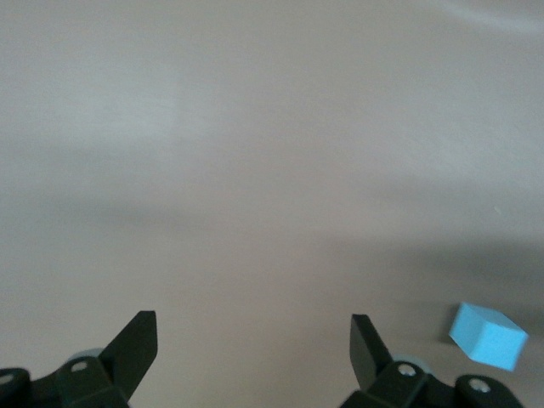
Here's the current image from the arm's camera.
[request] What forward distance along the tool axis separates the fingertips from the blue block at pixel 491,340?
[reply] 26.5 centimeters
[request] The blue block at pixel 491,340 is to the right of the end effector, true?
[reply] yep
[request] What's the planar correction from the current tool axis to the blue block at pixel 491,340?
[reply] right: 30.2 centimeters, then down: 14.0 centimeters
